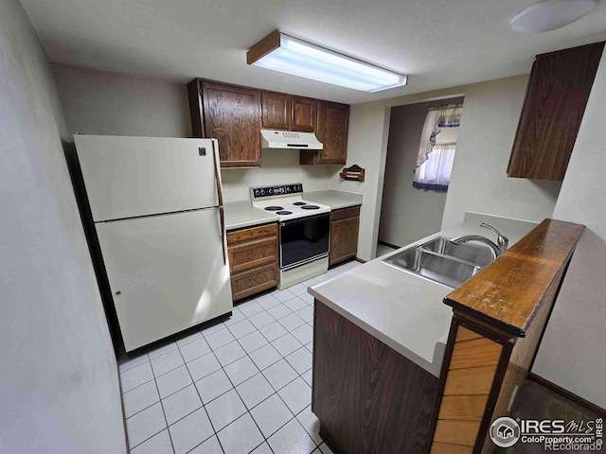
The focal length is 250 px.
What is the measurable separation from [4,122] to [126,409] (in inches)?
66.7

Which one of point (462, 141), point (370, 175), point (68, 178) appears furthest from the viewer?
point (370, 175)

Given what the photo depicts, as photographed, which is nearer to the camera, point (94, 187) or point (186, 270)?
point (94, 187)

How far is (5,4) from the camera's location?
83 centimetres

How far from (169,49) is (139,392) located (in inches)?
87.7

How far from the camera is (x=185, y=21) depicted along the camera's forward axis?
3.96ft

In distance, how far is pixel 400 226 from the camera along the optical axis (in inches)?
157

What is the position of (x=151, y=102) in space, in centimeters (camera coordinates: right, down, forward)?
(-137, -112, 221)

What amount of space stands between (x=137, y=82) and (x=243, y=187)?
132cm

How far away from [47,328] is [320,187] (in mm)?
3316

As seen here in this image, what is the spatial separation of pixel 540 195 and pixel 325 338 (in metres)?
2.13

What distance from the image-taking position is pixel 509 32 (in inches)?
50.2

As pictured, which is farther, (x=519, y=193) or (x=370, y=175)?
(x=370, y=175)

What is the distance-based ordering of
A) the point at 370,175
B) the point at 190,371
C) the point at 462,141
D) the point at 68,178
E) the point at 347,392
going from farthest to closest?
the point at 370,175 → the point at 462,141 → the point at 190,371 → the point at 68,178 → the point at 347,392

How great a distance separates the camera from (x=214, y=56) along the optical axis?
164 cm

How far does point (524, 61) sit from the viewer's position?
1.67 metres

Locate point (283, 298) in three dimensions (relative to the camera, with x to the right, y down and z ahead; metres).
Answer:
(-0.21, 0.78, 2.68)

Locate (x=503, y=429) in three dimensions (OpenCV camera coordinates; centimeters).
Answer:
(82, 83, 100)

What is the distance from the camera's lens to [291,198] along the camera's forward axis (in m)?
3.33

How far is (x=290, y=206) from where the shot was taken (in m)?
3.10

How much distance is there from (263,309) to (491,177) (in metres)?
2.47

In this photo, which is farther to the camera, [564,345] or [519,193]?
[519,193]

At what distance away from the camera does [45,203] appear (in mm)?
832
